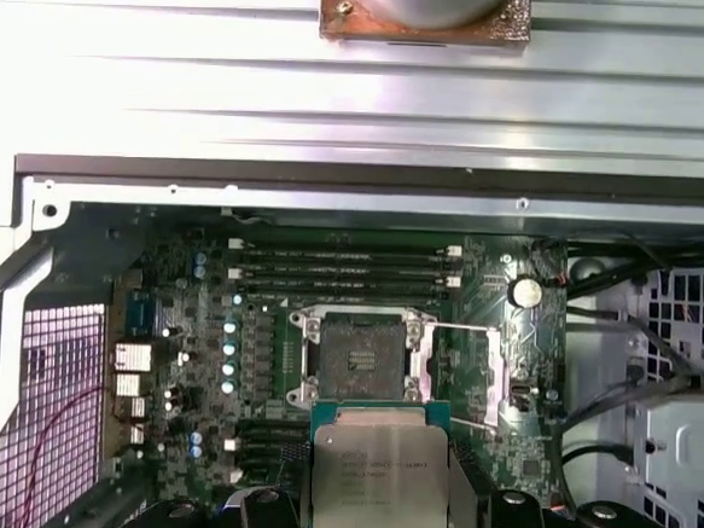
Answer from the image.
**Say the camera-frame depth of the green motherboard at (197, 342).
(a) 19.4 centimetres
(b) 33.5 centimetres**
(b) 33.5 centimetres

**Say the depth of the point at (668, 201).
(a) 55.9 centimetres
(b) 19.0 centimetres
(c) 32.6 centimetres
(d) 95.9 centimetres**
(b) 19.0 centimetres

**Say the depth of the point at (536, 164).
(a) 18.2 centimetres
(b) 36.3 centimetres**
(b) 36.3 centimetres

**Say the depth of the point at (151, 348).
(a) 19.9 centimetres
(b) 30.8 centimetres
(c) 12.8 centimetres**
(b) 30.8 centimetres

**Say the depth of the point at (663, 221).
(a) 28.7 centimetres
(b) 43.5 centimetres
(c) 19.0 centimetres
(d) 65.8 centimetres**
(c) 19.0 centimetres

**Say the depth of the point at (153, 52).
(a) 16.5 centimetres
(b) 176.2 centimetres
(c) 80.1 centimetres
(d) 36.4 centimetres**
(d) 36.4 centimetres

